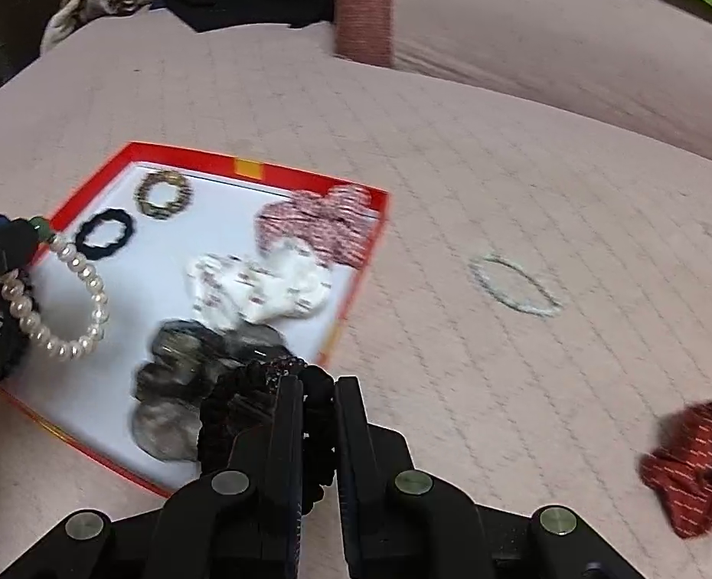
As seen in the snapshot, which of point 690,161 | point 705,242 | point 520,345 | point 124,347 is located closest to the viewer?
point 124,347

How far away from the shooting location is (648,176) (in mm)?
432

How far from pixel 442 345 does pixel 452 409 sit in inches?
1.86

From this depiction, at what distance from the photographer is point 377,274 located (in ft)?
1.140

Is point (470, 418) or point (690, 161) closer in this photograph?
point (470, 418)

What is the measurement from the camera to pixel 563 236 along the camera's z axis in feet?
1.227

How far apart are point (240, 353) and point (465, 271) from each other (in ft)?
0.608

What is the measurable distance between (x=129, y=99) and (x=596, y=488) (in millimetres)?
624

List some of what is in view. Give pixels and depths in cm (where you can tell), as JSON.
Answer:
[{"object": "black beaded bracelet", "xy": [258, 390]}, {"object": "grey scrunchie", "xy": [173, 382], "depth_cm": 24.0}, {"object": "red-white scrunchie", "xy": [310, 220], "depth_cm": 33.4}, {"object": "black ring-shaped hair tie", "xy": [105, 233]}, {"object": "pink bed cover", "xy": [548, 214], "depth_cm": 38.9}, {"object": "gold-black bracelet", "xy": [162, 191]}]

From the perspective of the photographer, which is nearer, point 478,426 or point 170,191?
point 478,426

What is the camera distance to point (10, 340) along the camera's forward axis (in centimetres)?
25.6

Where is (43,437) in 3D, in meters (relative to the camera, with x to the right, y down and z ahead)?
(-0.202, 0.101, 0.248)

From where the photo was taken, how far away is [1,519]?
0.210m

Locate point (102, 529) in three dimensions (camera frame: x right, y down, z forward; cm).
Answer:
(-3.8, 3.8, 5.9)

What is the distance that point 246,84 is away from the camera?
52.5 cm

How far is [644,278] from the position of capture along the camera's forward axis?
0.346 m

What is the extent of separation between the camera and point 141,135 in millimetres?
461

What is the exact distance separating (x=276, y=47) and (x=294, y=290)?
47.0 centimetres
